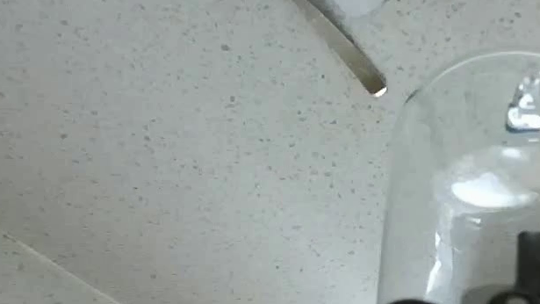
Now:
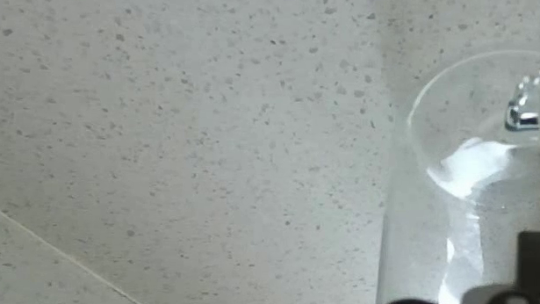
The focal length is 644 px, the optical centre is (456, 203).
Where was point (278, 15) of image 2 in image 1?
[264, 119]
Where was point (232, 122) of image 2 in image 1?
[231, 193]
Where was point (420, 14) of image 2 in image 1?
[370, 117]
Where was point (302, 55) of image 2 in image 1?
[283, 146]
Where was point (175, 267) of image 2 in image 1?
[188, 301]
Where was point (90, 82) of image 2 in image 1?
[123, 166]
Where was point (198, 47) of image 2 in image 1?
[204, 142]
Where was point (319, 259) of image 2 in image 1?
[303, 293]
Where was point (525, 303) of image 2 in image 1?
on the gripper
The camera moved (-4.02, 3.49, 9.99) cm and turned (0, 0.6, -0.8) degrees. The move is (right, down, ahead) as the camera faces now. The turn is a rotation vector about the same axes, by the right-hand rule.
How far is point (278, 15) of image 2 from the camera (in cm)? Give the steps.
In image 1: (264, 119)
Lens distortion: small
Without the rotation = (264, 119) rotated by (0, -0.6, 0.8) degrees = (258, 116)
Disparity in y = 116 - 15 = 101 px
Pixels from centre = 116 - 203 = -87 px
Depth = (focal length * move down - pixels from centre * move ahead) / disparity = (644 * 3.49 - (-87) * 9.99) / 101 = (2247.56 - (-869.13)) / 101 = 3116.69 / 101 = 30.9 cm
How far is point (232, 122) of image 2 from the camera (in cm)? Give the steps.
In image 1: (231, 193)
Lens distortion: small
Without the rotation = (231, 193) rotated by (0, -0.6, 0.8) degrees = (224, 190)
Disparity in y = 190 - 122 = 68 px
Pixels from centre = 190 - 203 = -13 px
Depth = (focal length * move down - pixels from centre * move ahead) / disparity = (644 * 3.49 - (-13) * 9.99) / 68 = (2247.56 - (-129.87)) / 68 = 2377.43 / 68 = 35.0 cm
